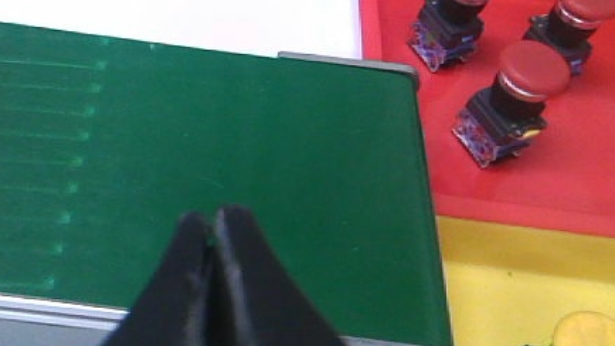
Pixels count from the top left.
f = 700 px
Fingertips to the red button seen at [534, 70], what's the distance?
315 mm.

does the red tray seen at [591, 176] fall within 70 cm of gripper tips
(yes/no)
Yes.

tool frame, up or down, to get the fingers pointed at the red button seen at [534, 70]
Down.

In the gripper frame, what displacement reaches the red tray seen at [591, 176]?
Right: 228 mm, then down: 138 mm, then forward: 284 mm.

